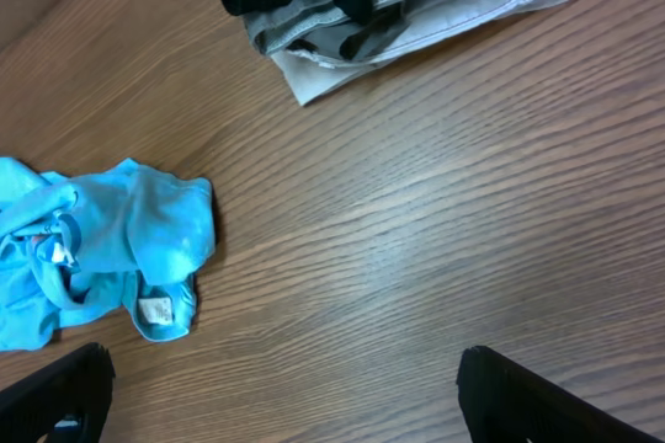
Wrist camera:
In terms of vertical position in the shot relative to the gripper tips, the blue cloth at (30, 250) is further up.
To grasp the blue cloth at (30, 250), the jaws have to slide left.
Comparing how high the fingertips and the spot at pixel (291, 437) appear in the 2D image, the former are higher.
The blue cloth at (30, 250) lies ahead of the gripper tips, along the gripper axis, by 295 mm.
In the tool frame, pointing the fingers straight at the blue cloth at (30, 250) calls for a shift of 272 mm left and 133 mm down.
